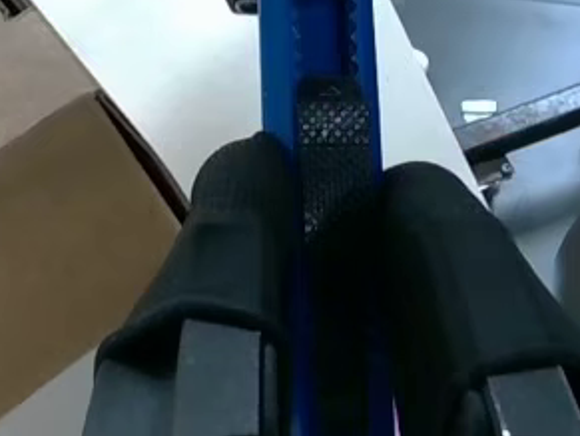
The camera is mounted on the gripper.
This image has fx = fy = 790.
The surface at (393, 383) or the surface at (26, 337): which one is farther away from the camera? the surface at (26, 337)
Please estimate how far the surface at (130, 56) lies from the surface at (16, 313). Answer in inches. about 3.4 in
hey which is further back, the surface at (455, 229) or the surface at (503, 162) the surface at (503, 162)
